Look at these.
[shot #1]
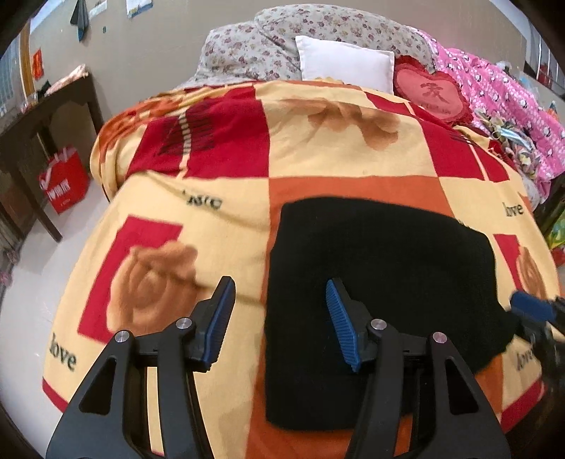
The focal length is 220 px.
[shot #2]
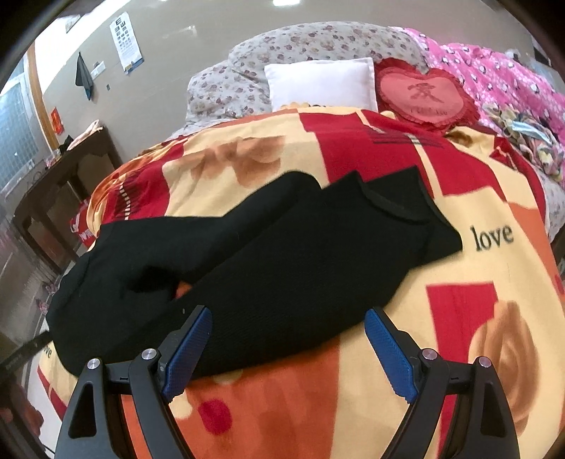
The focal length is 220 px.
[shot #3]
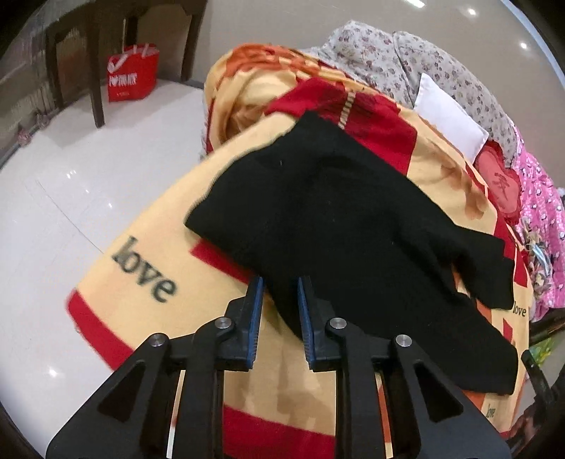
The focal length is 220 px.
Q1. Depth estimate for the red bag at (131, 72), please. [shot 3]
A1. The depth of the red bag at (131, 72) is 82.7 cm.

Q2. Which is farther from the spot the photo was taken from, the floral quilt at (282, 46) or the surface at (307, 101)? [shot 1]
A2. Comparing how far the floral quilt at (282, 46) and the surface at (307, 101) are from the camera, the farther is the floral quilt at (282, 46).

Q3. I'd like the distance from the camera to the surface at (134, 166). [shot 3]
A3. Seen from the camera, the surface at (134, 166) lies at a depth of 77.3 cm.

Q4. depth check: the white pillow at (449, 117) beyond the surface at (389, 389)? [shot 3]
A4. Yes.

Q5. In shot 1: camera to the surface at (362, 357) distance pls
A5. The surface at (362, 357) is at a depth of 6.4 cm.

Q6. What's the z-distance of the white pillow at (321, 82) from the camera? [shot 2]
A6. The distance from the camera to the white pillow at (321, 82) is 57.0 cm.

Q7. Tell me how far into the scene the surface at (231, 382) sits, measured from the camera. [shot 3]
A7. The surface at (231, 382) is at a depth of 11.0 cm.

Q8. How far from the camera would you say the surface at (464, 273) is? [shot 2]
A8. The surface at (464, 273) lies at roughly 15.6 cm from the camera.

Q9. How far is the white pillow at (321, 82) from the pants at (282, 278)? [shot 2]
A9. The vector from the white pillow at (321, 82) to the pants at (282, 278) has a length of 72.8 cm.

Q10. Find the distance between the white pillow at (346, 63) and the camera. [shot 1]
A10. The picture puts the white pillow at (346, 63) at a depth of 59.3 cm.

